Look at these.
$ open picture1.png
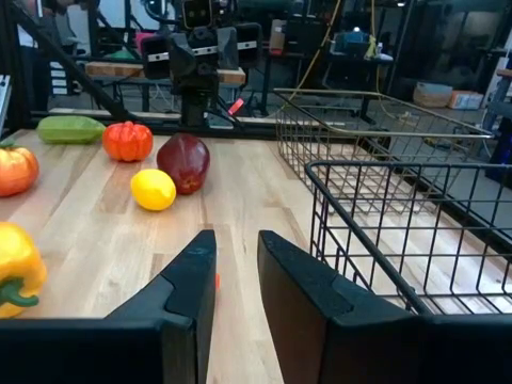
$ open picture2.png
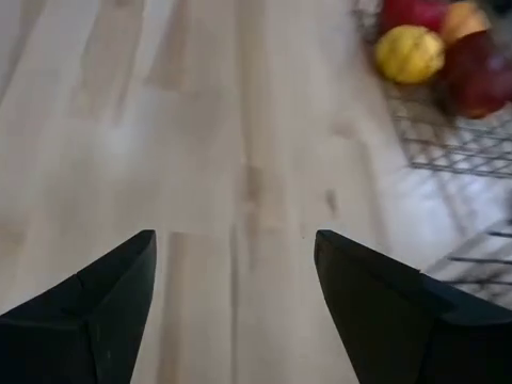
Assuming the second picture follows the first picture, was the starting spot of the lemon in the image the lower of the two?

yes

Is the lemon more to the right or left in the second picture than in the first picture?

right

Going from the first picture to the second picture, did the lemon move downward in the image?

no

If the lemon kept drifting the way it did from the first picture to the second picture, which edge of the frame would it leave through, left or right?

right

